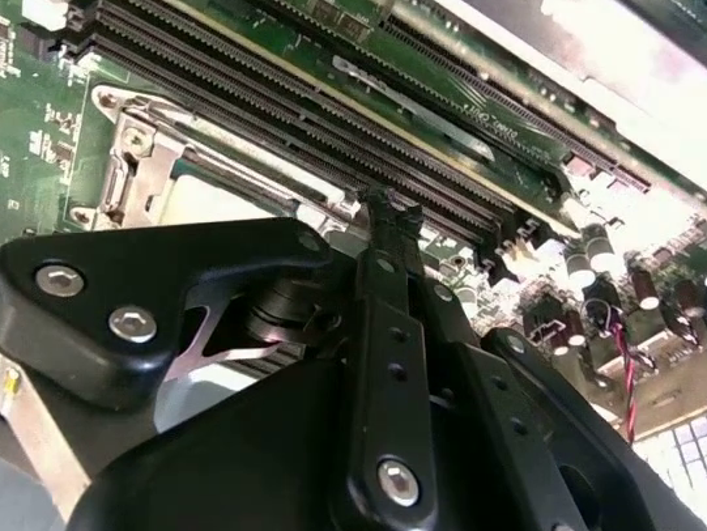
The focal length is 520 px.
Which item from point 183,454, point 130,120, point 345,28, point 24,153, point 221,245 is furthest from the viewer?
point 24,153

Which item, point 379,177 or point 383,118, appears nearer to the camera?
point 383,118

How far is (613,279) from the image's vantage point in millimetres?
182

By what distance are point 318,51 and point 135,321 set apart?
8.1 cm

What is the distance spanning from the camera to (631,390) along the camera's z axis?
0.171 metres

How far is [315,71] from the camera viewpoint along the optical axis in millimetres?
112

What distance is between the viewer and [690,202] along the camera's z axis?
74mm

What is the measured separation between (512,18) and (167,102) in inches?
4.64

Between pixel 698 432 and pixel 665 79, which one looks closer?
pixel 665 79

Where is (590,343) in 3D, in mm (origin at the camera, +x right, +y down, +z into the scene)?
(92, 30, 204)

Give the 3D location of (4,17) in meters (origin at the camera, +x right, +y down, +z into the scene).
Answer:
(-0.097, -0.069, 0.140)

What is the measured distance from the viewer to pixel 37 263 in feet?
0.236

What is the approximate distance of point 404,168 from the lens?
156 mm

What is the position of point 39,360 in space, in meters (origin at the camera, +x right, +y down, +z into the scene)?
(-0.042, 0.013, 0.069)

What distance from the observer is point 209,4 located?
0.352 feet

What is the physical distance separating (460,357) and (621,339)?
0.102 meters

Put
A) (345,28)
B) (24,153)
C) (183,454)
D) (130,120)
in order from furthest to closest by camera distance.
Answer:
(24,153)
(130,120)
(345,28)
(183,454)

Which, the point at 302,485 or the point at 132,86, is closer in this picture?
the point at 302,485

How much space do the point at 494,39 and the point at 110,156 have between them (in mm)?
137

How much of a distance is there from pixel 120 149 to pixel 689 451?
0.208 meters

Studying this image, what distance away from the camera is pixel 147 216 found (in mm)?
177

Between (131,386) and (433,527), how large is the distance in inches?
1.66

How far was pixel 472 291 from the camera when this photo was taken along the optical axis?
7.64 inches
